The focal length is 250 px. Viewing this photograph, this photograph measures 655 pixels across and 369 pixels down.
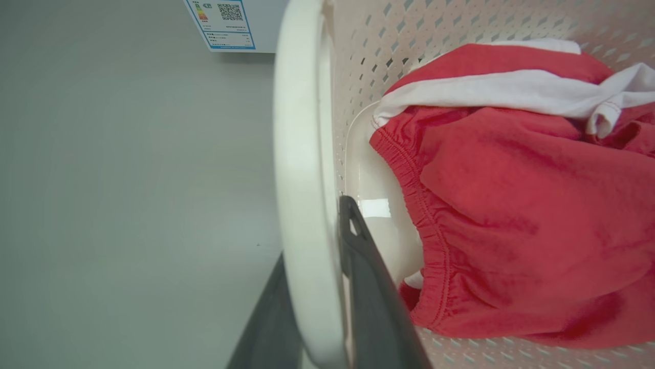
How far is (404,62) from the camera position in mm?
170

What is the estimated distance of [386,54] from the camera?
0.156 meters
